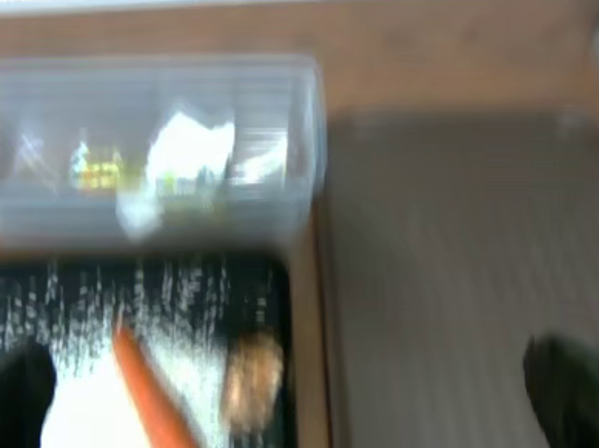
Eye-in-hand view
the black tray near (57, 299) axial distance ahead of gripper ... 26.1 cm.
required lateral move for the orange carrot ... Left.
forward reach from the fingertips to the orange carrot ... 15.9 cm.
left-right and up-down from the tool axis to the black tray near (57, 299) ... 19.6 cm to the left / 19.9 cm down.
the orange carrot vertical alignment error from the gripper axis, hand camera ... 23.3 cm down.
